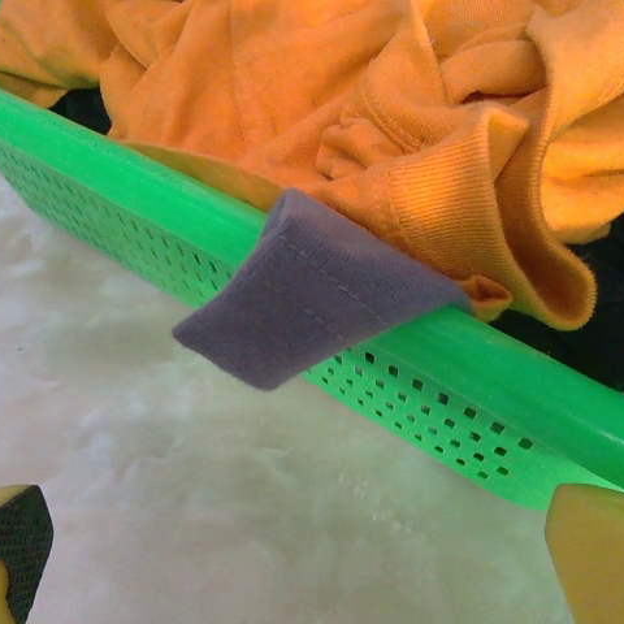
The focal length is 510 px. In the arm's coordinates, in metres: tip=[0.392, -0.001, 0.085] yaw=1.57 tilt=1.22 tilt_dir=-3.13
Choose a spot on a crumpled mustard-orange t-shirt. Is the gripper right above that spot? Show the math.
Crumpled mustard-orange t-shirt: at (401, 117)
Spot straight below the gripper: (302, 617)
Gap right in the image ~ 0.026 m
Gap up in the image ~ 0.085 m
Image right, in the arm's axes = (cos(yaw), sin(yaw)) = (cos(1.57), sin(1.57)) = (0.001, 1.000)
Image up, in the arm's axes = (-sin(yaw), cos(yaw)) = (-1.000, 0.001)
Move = gap right * image right + gap up * image up = 0.026 * (0.001, 1.000) + 0.085 * (-1.000, 0.001) = (-0.085, 0.026) m
Goal = tip + move = (0.392, -0.001) + (-0.085, 0.026) = (0.307, 0.025) m
Distance to move = sqrt((-0.085)**2 + 0.026**2) = 0.089 m
Lined up (within 0.02 m)? 0.089 >= 0.02, so no
